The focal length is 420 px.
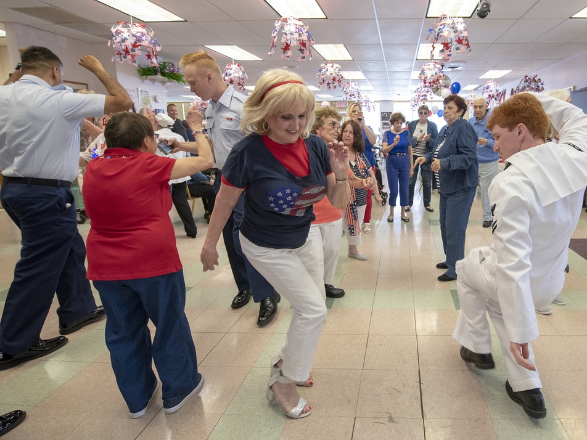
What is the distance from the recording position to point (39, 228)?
2573 mm

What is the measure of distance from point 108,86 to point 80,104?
26cm

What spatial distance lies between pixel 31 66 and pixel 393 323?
285 centimetres

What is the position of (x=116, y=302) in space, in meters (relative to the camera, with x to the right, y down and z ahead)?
(-0.81, 0.38, 1.92)

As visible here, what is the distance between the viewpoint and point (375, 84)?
15987mm

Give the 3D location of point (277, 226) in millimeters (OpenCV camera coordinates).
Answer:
(-70, 29, 1888)

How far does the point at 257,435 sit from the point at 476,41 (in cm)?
887

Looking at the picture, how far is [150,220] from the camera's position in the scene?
1897mm

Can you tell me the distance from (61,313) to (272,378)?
5.92ft

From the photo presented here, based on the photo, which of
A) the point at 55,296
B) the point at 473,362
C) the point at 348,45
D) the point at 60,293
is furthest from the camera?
the point at 348,45

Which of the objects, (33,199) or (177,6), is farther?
(177,6)

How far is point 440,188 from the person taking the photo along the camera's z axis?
3.66 m

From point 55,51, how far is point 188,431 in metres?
8.50

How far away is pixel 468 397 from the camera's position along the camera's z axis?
209 centimetres

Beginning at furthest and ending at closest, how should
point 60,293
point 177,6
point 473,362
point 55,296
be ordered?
point 177,6 > point 55,296 > point 60,293 > point 473,362

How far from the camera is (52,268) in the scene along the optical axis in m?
2.66

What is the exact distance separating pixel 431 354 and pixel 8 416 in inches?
88.4

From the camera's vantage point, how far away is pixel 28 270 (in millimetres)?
2590

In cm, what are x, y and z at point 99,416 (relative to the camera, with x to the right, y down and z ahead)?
(-97, 98, 210)

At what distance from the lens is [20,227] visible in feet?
8.75

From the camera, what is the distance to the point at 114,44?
5.33m

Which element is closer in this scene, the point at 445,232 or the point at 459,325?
the point at 459,325

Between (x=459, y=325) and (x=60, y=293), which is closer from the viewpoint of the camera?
(x=459, y=325)
